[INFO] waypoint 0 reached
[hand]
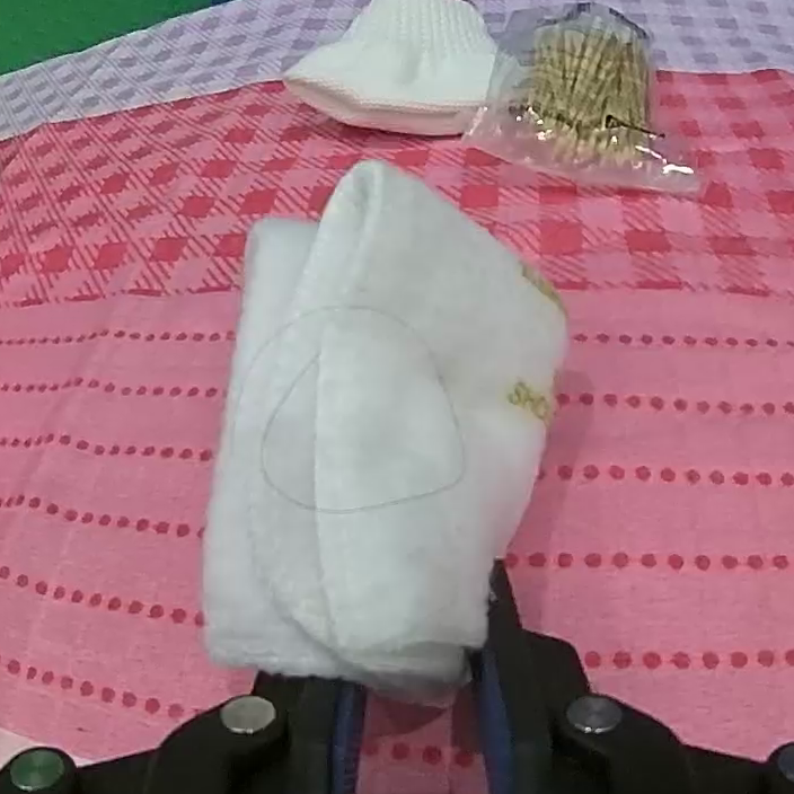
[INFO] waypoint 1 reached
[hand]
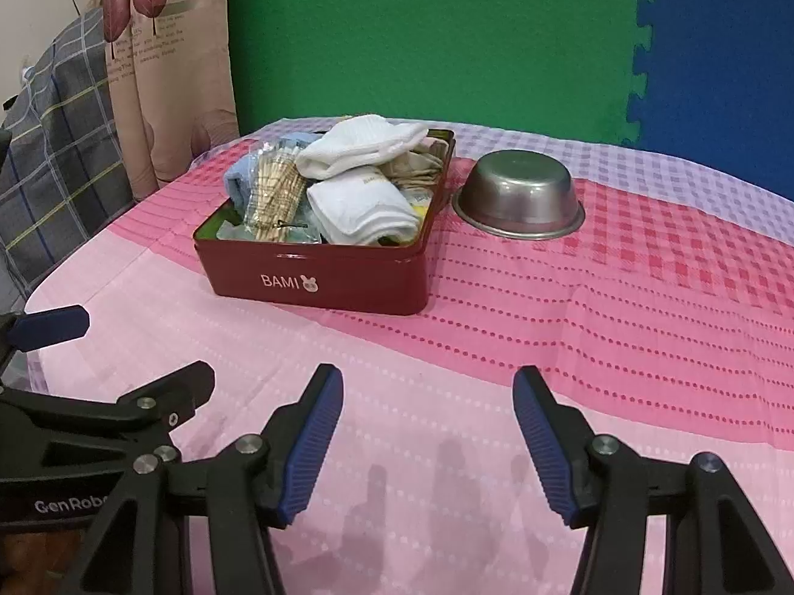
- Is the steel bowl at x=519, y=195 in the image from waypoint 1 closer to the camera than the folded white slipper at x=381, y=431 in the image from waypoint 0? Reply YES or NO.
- NO
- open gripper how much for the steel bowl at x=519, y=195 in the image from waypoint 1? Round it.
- 11 cm
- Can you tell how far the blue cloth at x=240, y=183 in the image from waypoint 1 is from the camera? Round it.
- 27 cm
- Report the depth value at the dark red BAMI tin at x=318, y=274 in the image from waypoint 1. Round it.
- 22 cm
